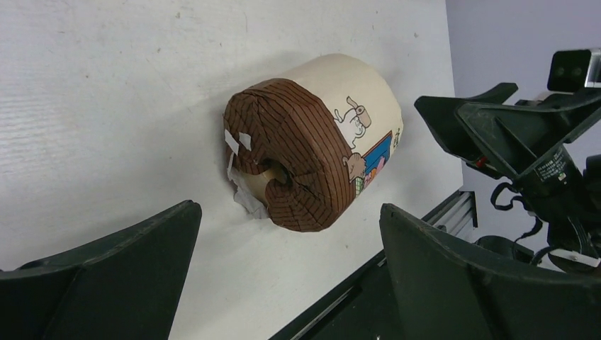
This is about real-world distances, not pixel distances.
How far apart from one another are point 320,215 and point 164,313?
128 millimetres

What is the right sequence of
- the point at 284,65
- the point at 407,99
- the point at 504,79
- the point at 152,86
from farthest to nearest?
the point at 504,79 > the point at 407,99 > the point at 284,65 > the point at 152,86

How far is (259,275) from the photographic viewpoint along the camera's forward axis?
0.924ft

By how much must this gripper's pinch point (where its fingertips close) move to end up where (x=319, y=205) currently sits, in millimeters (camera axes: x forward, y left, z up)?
(65, -20, -5)

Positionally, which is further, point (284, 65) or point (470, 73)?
point (470, 73)

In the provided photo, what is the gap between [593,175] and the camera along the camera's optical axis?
0.30m

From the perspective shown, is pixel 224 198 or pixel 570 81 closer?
pixel 224 198

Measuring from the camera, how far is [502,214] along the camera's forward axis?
716 millimetres

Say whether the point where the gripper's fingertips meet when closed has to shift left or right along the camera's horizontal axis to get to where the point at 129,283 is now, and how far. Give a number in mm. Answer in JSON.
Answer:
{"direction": "left", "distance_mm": 45}

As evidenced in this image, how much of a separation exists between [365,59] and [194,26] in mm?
251

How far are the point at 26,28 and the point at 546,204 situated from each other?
45.6cm

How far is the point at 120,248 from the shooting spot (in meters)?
0.09

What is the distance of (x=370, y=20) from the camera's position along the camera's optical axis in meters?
0.43

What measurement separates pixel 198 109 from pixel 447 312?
0.22 meters

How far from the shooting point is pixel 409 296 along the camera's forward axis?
4.28 inches

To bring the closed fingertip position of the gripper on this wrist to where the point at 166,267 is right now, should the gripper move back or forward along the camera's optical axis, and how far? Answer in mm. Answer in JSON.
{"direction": "back", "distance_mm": 35}

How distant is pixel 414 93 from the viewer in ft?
1.73

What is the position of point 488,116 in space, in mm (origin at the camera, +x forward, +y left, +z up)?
(259, -162, 49)

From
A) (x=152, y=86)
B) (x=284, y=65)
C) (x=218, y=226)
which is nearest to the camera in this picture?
(x=152, y=86)

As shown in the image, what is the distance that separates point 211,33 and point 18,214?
181 millimetres

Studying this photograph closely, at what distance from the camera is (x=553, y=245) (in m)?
0.34

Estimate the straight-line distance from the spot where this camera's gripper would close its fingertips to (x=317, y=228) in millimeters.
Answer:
87

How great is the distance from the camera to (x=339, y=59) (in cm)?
24.9

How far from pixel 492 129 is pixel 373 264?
23.9 centimetres

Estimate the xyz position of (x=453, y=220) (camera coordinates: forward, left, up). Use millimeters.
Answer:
(654, -331, -100)

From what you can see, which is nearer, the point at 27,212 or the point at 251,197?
the point at 27,212

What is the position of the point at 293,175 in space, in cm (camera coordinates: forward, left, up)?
(21.7, 0.4, -0.1)
